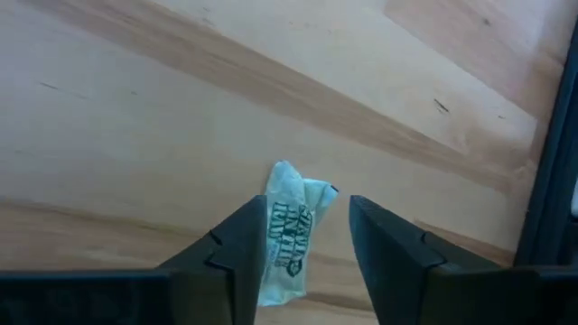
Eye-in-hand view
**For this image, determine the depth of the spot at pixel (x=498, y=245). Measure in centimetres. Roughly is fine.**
17 cm.

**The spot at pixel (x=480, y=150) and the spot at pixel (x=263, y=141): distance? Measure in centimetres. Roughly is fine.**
13 cm.

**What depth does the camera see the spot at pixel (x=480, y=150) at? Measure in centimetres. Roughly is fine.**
16 cm.

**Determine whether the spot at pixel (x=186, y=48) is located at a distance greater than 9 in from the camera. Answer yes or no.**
No.

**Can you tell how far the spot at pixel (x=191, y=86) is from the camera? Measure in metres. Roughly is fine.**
0.11 m.

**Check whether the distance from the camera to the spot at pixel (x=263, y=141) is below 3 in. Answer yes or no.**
No.

